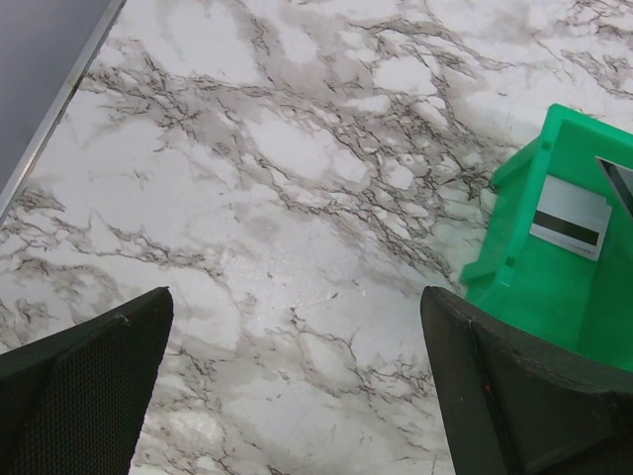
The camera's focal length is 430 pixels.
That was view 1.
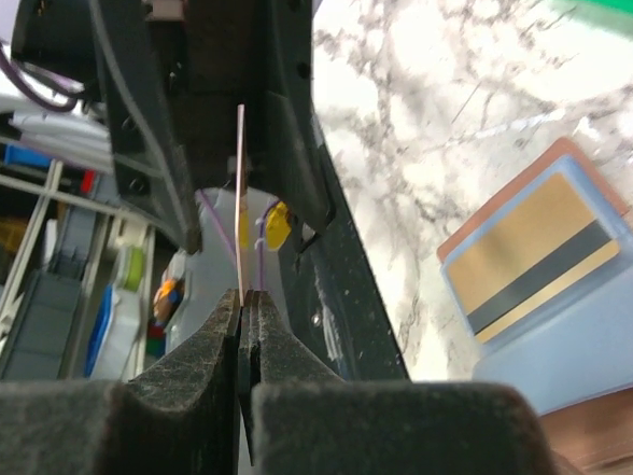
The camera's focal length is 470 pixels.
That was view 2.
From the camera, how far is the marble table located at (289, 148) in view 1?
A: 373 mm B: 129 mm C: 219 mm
A
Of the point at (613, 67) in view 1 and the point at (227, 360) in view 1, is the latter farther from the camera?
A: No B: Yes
A
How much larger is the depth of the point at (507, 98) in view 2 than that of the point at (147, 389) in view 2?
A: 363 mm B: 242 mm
B
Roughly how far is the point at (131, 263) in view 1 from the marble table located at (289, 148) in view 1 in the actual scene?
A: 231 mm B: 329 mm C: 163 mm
C
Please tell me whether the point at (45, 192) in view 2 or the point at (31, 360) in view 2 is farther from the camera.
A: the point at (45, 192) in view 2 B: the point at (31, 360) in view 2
A
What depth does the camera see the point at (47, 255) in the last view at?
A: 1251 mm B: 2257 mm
B
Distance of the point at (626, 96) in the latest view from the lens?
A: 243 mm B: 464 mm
A
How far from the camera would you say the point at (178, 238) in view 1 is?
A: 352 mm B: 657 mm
A
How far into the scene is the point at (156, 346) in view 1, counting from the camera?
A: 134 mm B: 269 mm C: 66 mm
A
